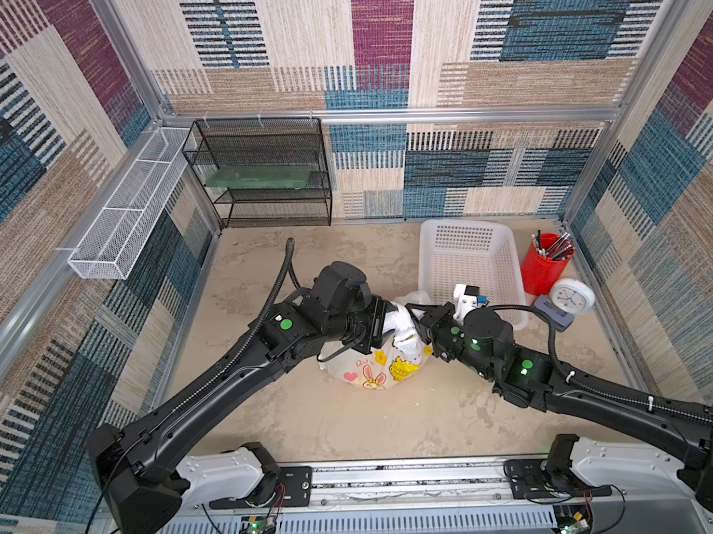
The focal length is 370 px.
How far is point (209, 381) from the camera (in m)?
0.429
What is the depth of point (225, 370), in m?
0.439
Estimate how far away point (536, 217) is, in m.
1.274
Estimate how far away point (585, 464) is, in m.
0.614
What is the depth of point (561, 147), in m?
1.074
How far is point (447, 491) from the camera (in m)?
0.745
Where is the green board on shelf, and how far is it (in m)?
(241, 177), 0.989 m
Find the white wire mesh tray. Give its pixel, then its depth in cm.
(103, 253), 70.5 cm
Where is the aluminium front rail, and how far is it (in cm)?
(429, 497), 73.8 cm
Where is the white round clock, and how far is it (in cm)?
(575, 297), 96.2 cm
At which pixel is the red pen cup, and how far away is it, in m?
(542, 275), 0.987 m
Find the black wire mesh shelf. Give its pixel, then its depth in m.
(259, 169), 1.082 m
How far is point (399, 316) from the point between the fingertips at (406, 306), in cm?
5.5
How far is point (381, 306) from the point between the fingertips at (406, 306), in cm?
11.7
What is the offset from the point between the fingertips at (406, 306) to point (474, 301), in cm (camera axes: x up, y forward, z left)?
1.3, -3.5, -12.7
